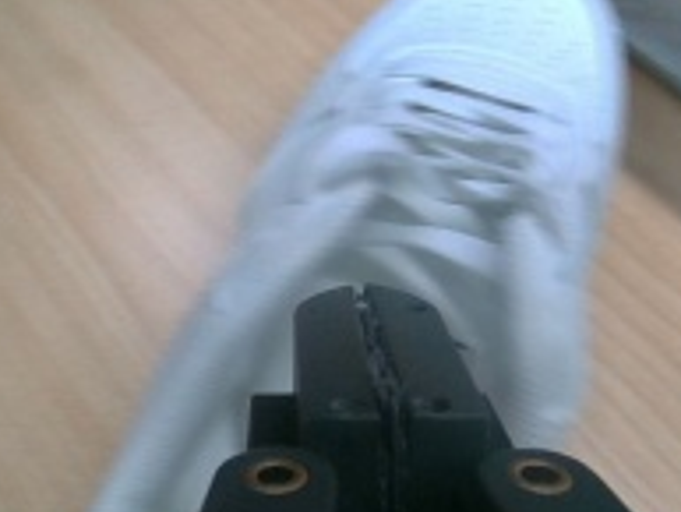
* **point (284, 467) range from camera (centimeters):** 7.3
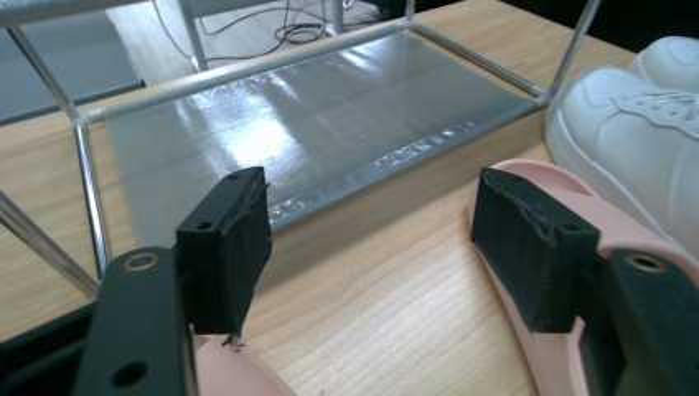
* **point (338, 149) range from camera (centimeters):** 36.0
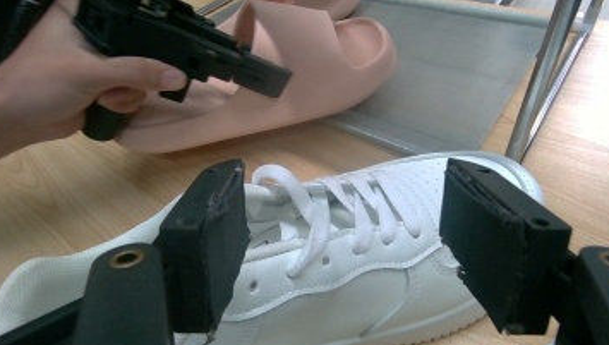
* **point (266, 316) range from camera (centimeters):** 13.8
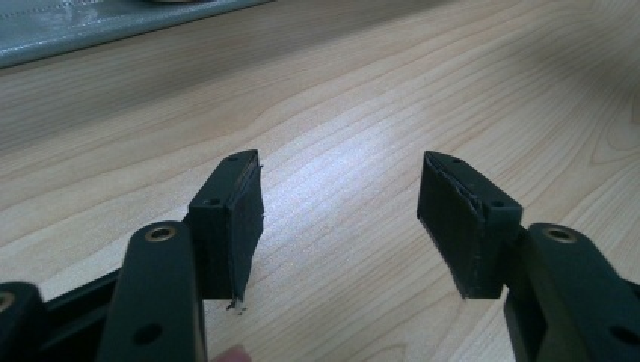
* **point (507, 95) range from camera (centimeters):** 22.3
